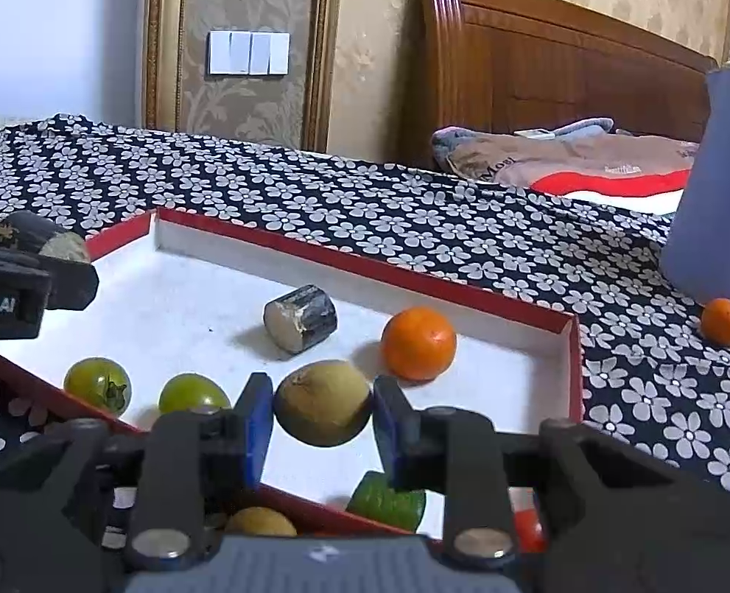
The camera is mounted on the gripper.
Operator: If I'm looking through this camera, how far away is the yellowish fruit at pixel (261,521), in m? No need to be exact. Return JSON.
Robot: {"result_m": 0.20}
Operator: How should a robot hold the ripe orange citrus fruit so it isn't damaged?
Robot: Gently, without squeezing hard
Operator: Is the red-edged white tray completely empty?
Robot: No, it has several items
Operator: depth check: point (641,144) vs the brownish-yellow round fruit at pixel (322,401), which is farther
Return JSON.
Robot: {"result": "point (641,144)"}
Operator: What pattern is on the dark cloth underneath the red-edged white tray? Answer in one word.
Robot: Flowers
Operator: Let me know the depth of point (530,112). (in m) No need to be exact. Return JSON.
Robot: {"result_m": 1.43}
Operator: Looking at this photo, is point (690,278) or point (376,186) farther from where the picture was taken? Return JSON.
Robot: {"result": "point (376,186)"}
